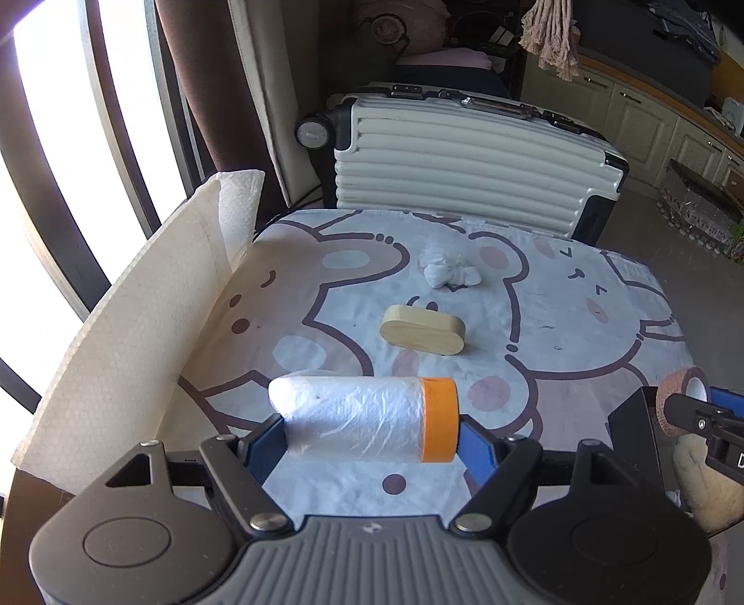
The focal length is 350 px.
Q1. Would you say the beige oval wooden block at (422, 329) or the crumpled white wad at (448, 270) is farther from the camera?
A1. the crumpled white wad

Q2. real length of the beige oval wooden block at (422, 329)?
A2. 9.0cm

Q3. What distance is the white bubble-wrap sheet at (139, 326) from the camera at?
A3. 28.3cm

Q4. closer to camera: the black box at (637, 433) or the white ribbed suitcase at (465, 157)?
A4. the black box

Q5. If I'm looking through this camera, how far away is the bear-print cloth at (558, 317)?
A5. 41.8cm

